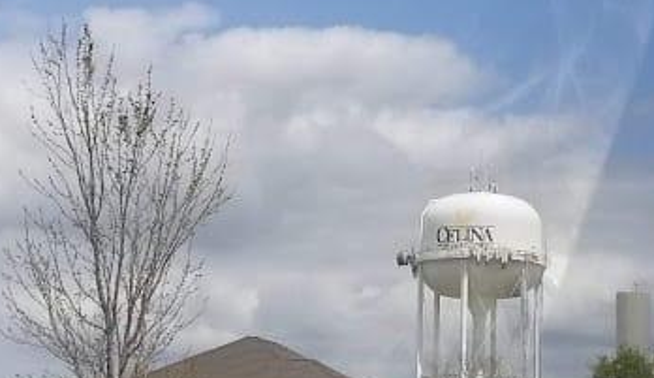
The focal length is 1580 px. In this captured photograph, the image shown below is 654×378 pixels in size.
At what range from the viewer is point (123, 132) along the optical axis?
72.1 ft

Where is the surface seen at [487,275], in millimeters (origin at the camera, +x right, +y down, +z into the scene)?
(2122, 1141, 20746)

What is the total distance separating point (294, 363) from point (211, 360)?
2900mm

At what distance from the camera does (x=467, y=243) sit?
24.6 meters

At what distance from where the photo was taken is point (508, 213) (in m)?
11.5

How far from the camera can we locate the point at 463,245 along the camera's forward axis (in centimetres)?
2458

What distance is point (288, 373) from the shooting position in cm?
5439

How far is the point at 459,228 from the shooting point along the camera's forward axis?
898 inches

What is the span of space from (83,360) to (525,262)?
12.0 meters

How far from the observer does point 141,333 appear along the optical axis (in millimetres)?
21833

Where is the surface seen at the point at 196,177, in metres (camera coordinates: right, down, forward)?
(-1.81, -0.15, 22.08)

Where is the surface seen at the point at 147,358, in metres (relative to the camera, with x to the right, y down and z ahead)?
(-2.49, 2.35, 22.02)

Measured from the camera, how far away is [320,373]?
54.6 m

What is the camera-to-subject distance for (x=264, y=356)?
183 ft
